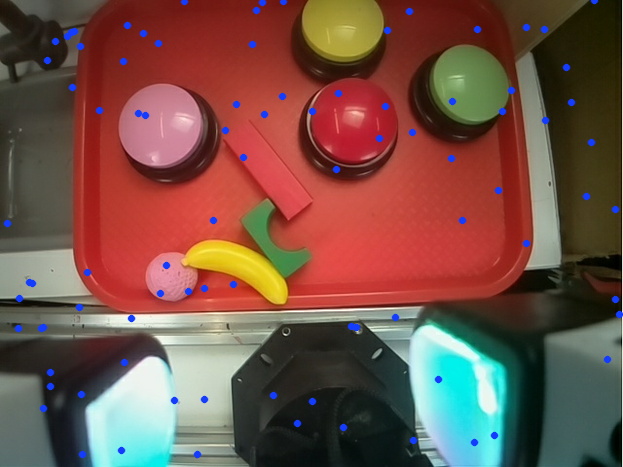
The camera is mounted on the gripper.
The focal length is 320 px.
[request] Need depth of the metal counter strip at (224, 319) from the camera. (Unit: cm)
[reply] 27.6 cm.
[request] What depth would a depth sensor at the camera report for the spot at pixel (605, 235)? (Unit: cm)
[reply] 26.1 cm.
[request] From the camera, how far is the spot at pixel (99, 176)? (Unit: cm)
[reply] 28.2 cm.
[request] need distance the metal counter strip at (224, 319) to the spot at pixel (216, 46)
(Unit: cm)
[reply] 25.0 cm.
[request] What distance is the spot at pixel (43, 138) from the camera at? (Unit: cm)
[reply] 28.3 cm.
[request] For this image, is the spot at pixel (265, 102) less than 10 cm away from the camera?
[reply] No.
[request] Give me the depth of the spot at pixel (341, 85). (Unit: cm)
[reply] 26.0 cm.
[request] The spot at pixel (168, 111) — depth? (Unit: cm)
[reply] 25.2 cm.
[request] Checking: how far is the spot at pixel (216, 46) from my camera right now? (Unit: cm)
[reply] 29.1 cm.
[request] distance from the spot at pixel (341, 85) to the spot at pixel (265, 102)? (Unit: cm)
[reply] 7.2 cm.
